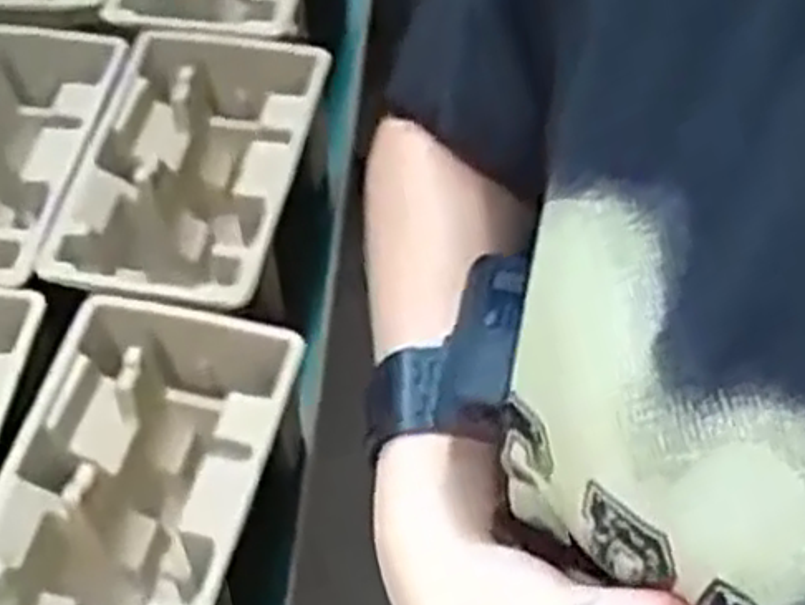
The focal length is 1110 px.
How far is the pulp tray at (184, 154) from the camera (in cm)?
78.7
